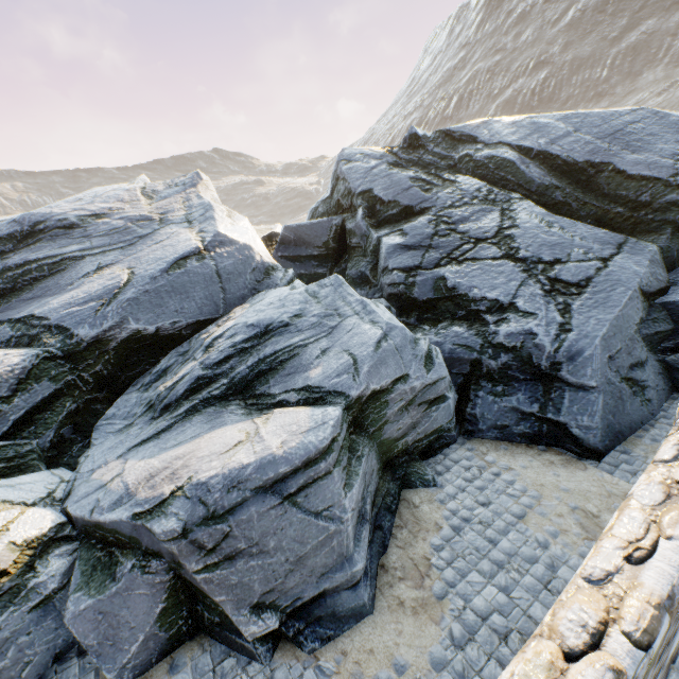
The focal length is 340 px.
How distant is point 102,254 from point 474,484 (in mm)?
11521

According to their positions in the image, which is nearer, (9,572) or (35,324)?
(9,572)

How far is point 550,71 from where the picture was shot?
202ft

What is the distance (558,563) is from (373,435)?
3.15m

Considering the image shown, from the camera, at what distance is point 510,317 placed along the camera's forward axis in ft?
23.8

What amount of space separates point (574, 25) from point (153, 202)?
3451 inches

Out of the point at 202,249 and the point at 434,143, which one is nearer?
the point at 202,249

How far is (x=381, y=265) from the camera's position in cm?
987

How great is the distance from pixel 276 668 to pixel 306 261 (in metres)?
11.9

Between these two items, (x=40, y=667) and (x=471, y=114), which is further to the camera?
(x=471, y=114)

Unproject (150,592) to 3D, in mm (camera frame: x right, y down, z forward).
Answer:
(-2371, 3168, 4250)

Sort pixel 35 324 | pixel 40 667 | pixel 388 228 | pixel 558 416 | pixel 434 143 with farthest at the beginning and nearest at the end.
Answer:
pixel 434 143
pixel 388 228
pixel 35 324
pixel 558 416
pixel 40 667

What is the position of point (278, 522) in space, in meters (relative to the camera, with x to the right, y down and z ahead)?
(-0.79, 2.36, 4.38)

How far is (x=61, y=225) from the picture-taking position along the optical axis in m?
10.8

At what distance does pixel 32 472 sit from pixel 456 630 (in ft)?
24.9

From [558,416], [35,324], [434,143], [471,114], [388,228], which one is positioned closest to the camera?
[558,416]

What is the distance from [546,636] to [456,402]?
6178mm

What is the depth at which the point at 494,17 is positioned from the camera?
77.4 m

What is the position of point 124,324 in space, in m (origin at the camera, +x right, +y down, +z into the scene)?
(-4.78, -0.34, 7.55)

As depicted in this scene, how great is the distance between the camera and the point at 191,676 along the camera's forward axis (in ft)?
13.9

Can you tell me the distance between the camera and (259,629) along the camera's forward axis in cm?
419

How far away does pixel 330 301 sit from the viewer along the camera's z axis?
7812 millimetres

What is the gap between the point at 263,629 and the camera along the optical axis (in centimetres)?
420
